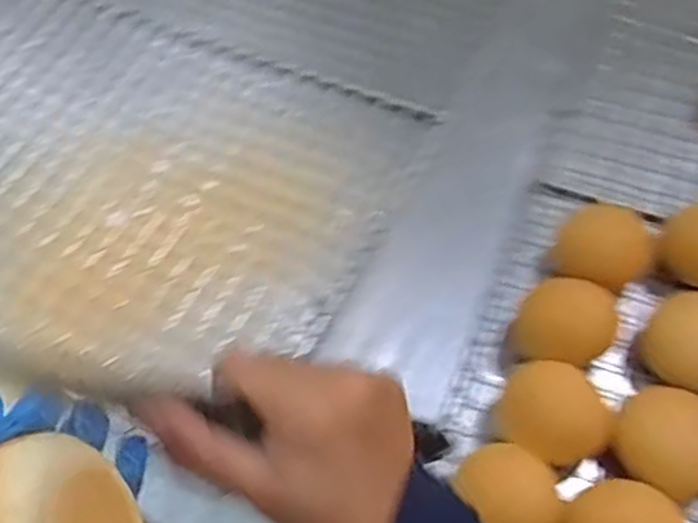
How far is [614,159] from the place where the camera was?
802 mm

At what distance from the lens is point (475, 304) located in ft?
2.25

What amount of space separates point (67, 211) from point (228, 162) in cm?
16.3

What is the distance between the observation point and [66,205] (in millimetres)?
740

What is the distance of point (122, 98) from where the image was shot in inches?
32.90

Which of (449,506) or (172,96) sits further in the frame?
(172,96)

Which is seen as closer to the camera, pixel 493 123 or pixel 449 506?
pixel 449 506

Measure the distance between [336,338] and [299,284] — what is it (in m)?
0.06

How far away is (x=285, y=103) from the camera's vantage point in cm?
81.5

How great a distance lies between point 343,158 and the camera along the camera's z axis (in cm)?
76.7

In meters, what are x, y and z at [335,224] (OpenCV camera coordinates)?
(-0.014, -0.033, 0.716)

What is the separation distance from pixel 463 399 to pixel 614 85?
389 mm

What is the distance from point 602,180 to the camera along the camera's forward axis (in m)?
0.79

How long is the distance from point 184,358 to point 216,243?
0.399 ft

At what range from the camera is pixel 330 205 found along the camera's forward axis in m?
0.73

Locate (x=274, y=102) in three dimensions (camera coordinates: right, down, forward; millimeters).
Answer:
(-78, -160, 818)

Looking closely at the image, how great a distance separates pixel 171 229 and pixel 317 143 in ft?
0.54

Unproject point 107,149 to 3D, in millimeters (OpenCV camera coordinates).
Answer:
(-247, -115, 797)

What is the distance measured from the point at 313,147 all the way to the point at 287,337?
0.21 m

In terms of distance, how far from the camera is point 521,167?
788 mm

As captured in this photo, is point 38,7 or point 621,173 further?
point 38,7

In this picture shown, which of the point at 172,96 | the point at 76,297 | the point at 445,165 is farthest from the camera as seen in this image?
the point at 172,96

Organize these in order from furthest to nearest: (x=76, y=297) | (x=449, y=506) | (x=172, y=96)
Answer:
(x=172, y=96), (x=76, y=297), (x=449, y=506)
